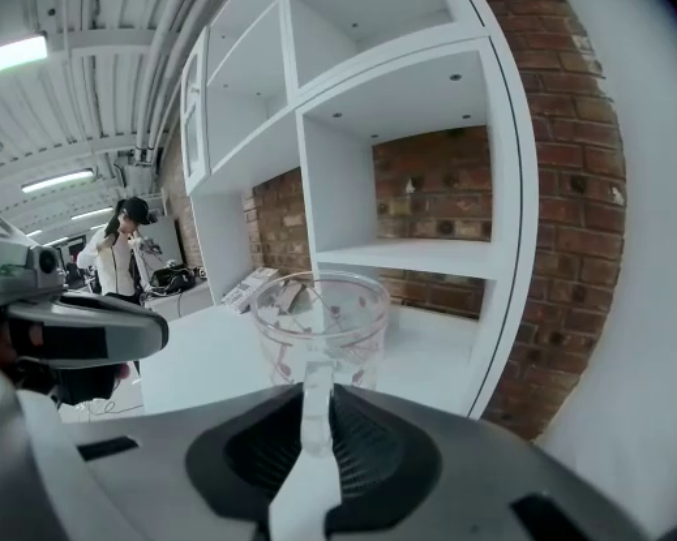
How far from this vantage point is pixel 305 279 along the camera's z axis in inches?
5.88

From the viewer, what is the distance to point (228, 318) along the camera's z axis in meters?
0.683

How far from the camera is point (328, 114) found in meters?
0.283

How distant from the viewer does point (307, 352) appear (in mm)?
101

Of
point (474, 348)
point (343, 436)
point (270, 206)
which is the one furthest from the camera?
point (270, 206)

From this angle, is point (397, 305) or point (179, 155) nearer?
point (397, 305)

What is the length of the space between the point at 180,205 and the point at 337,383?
290.7 centimetres

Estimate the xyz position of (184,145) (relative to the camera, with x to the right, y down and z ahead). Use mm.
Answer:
(-626, -546, 616)

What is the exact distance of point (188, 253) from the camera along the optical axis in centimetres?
223.1

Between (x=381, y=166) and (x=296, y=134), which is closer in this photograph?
(x=296, y=134)

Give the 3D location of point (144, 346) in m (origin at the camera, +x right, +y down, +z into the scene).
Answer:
(-0.119, 0.045, 0.083)

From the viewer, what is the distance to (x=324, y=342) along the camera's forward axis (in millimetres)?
101

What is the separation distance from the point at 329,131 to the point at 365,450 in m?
0.425

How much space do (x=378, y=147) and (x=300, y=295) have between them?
1.789ft

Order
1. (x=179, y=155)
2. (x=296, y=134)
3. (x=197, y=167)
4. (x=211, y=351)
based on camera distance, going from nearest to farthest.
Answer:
(x=296, y=134) → (x=211, y=351) → (x=197, y=167) → (x=179, y=155)

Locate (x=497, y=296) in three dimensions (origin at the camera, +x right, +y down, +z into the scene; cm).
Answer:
(17.4, 2.5, 18.5)

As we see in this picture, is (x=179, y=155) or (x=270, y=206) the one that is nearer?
(x=270, y=206)

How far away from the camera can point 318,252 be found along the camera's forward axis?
1.094ft

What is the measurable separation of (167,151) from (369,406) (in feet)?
12.290

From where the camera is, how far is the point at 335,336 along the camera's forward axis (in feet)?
0.332

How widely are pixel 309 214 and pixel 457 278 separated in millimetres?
408

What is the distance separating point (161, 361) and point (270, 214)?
0.749m

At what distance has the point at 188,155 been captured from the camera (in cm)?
62.5
